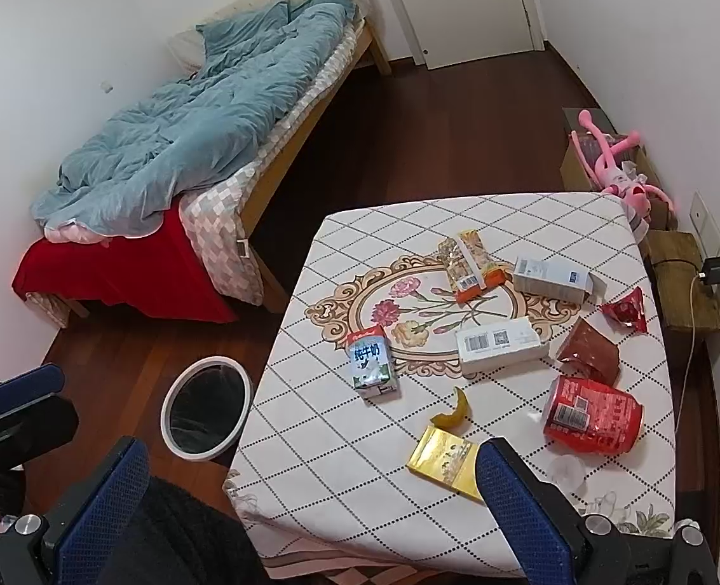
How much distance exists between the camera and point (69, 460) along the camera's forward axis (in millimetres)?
1180

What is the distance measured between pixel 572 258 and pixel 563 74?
6.630ft

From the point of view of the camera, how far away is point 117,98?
208.9 cm

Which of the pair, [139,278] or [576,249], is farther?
[139,278]

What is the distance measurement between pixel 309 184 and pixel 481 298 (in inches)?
55.44

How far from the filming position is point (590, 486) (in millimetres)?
331

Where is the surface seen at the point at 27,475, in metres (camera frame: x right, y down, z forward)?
(-1.547, 0.839, 1.190)

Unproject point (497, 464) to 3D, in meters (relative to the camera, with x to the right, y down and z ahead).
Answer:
(0.040, 0.046, 0.097)

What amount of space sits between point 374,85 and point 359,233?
2.123 meters

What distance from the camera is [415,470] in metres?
0.402

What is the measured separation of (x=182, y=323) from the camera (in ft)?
4.769

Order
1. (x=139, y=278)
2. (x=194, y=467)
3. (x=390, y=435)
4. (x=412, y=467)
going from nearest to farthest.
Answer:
(x=412, y=467) < (x=390, y=435) < (x=194, y=467) < (x=139, y=278)

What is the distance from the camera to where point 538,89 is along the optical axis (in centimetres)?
177.6

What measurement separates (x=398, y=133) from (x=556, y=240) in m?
1.461

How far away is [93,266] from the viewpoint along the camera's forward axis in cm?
122.4

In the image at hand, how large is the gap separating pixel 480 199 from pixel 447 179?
0.869 meters

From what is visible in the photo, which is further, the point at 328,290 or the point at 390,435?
the point at 328,290

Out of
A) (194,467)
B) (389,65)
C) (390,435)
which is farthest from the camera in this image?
(389,65)

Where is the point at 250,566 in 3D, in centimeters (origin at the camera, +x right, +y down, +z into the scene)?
(-17.7, 47.2, 53.8)

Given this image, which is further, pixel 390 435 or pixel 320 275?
pixel 320 275

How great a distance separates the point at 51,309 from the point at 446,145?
2.176 m

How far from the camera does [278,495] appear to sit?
0.441 m

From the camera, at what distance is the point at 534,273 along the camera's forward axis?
0.490 meters
